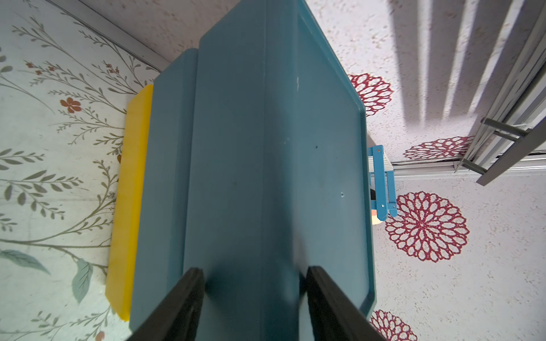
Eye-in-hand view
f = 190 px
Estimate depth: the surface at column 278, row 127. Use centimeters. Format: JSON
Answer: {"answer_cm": 8.6}
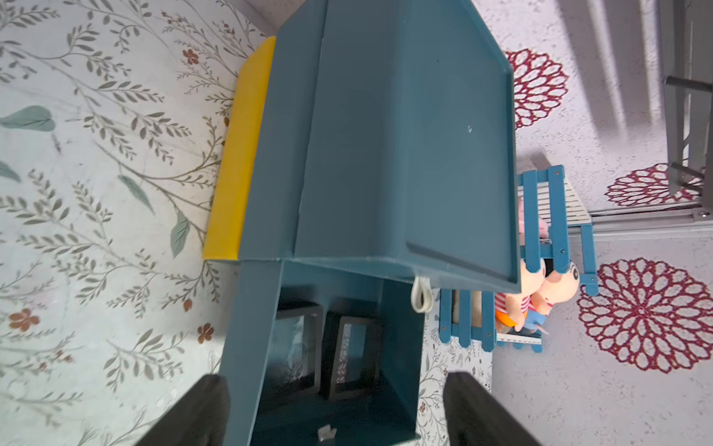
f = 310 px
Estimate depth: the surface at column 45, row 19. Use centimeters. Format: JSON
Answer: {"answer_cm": 21.7}
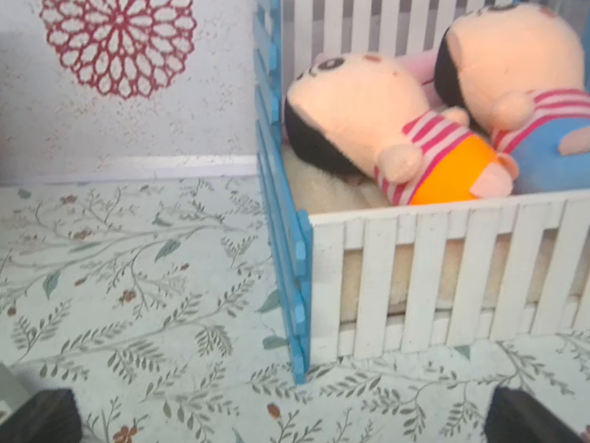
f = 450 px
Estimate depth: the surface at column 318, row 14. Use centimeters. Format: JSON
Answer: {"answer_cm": 46.5}
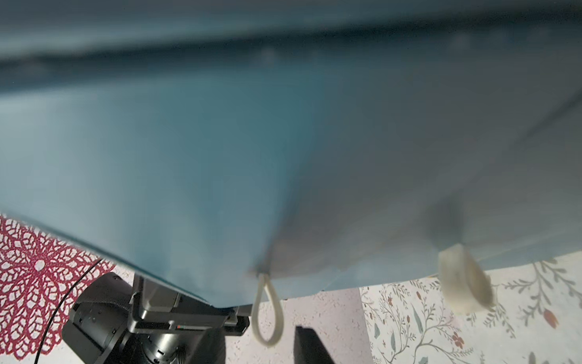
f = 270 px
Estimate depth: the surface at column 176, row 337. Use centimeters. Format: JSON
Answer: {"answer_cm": 22.4}
